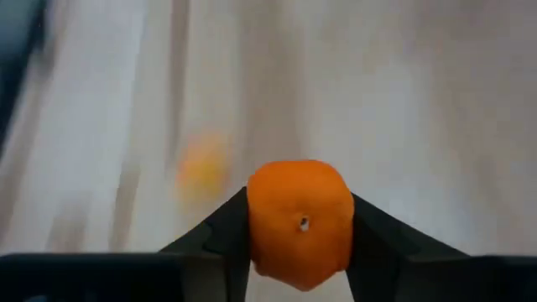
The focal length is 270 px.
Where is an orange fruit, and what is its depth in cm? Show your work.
Pixel: (300, 202)
Edges: (250, 229), (351, 221)
Size in the image = sqrt((351 - 250)**2 + (229 - 221)**2) = 101 px
Physical size ~ 3.0 cm
Distance from the camera = focal length * physical size / size in the image = 270 * 3.0 / 101 = 8.0 cm
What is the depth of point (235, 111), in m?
0.19
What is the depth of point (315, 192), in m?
0.08
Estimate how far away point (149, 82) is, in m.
0.21
